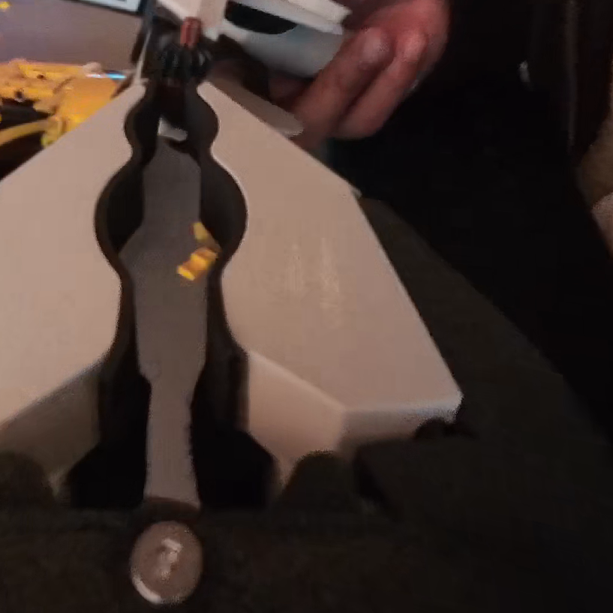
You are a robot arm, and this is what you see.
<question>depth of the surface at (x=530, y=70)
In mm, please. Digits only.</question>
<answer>298</answer>
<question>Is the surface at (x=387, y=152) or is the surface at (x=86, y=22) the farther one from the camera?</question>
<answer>surface at (x=86, y=22)</answer>
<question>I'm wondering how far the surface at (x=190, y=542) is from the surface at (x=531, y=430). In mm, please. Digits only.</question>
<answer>38</answer>
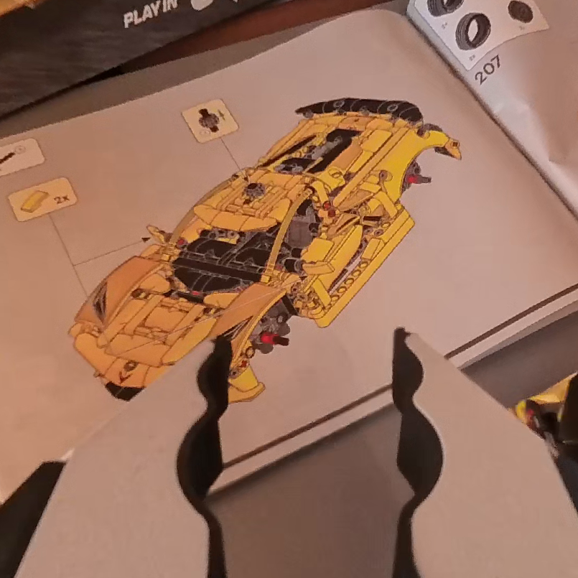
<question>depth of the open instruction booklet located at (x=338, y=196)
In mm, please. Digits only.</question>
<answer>272</answer>
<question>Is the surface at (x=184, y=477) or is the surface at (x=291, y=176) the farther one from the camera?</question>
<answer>surface at (x=291, y=176)</answer>
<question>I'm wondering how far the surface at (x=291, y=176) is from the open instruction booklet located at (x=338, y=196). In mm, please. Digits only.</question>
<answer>24</answer>
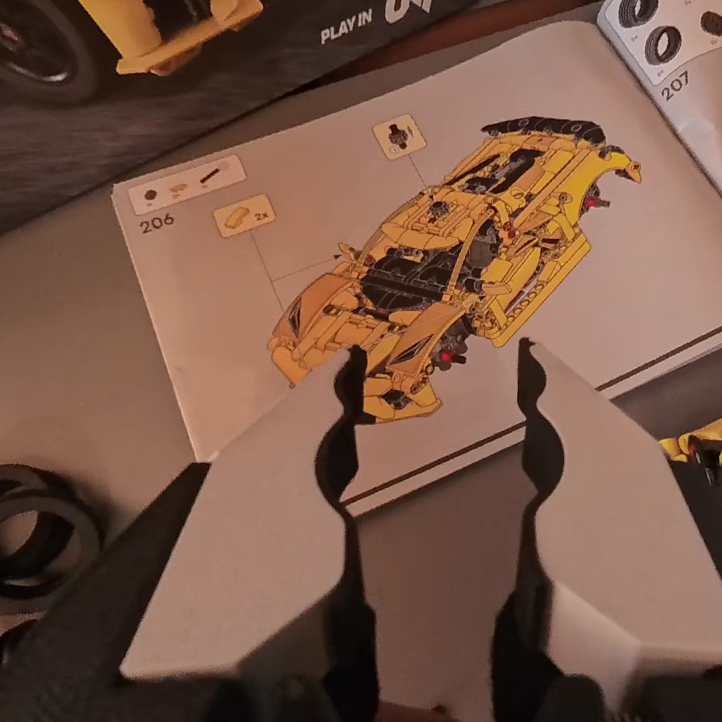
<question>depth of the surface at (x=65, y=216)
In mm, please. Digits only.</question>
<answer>291</answer>
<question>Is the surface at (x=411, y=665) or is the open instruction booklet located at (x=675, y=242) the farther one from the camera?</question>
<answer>open instruction booklet located at (x=675, y=242)</answer>
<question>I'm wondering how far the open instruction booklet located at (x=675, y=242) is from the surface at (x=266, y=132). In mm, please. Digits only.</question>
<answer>209</answer>
